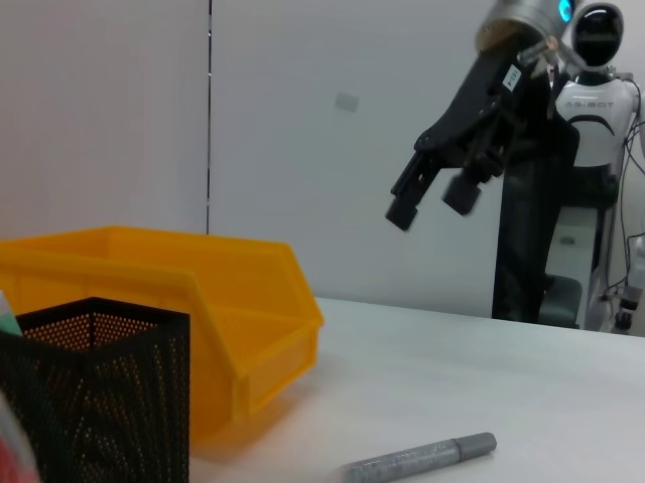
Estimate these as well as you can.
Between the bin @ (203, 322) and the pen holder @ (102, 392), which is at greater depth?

I think the bin.

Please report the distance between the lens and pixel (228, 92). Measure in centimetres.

83.9 cm from the camera.

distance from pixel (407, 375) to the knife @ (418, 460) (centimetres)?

Around 17.3 cm, point to point.

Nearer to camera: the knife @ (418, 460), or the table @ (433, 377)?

Pretty sure it's the knife.

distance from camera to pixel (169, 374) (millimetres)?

The depth is 306 mm.

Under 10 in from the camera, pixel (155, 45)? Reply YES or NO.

NO

